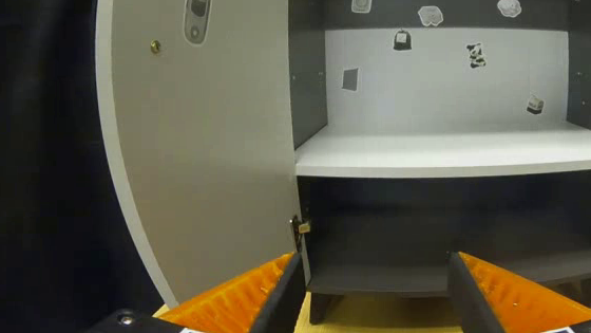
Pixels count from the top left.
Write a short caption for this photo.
Gripper facing an open cabinet
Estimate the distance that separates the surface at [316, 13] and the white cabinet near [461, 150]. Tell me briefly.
Roughly 13.9 in in a straight line.
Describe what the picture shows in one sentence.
A gripper with two orange fingers faces an open cabinet with a pale door, a white shelf, a dark lower compartment and small stickers on the back panel.
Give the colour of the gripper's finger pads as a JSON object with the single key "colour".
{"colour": "orange"}
